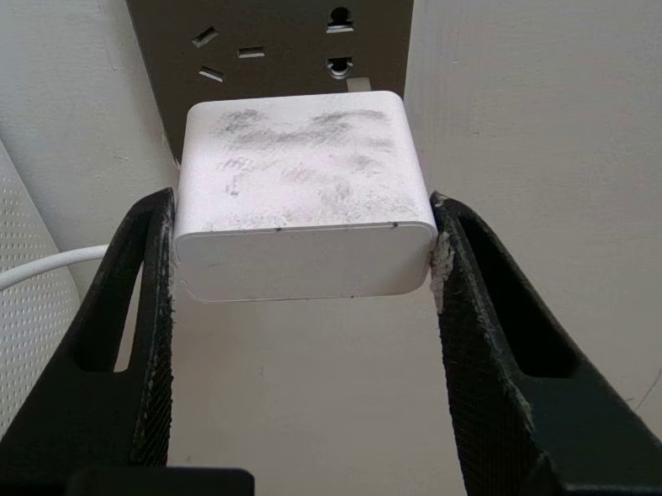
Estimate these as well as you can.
(1) Verify: width of the adapter > 4 centimetres? Write 1 for yes and 0 for no.
Solution: 1
(2) Now find how far the adapter is from the wall socket. [cm] Roughly is fine. Number only.
Solution: 8
